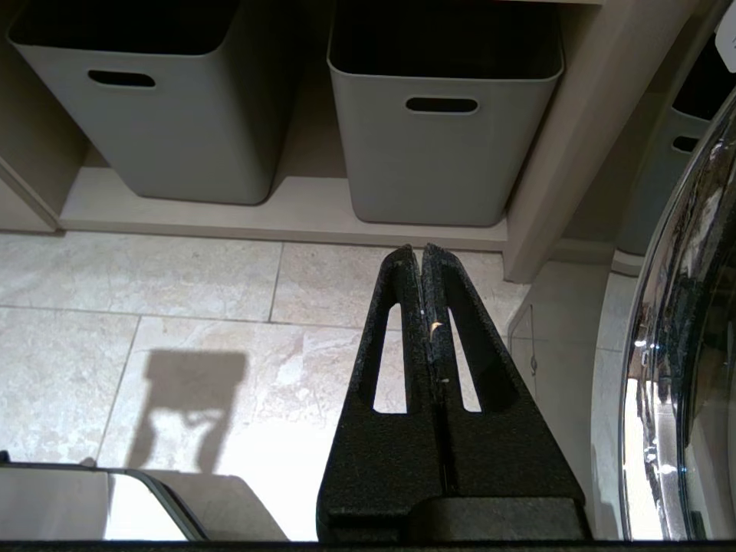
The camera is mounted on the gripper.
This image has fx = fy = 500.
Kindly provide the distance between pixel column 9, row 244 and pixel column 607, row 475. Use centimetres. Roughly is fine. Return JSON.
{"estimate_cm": 90}

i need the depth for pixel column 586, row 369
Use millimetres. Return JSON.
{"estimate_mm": 404}

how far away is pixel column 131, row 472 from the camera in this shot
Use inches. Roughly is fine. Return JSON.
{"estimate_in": 16}

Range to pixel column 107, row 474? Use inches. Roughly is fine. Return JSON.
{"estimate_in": 16}

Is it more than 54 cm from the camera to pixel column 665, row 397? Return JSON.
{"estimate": false}

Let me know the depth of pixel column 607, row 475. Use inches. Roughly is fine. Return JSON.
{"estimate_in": 12}

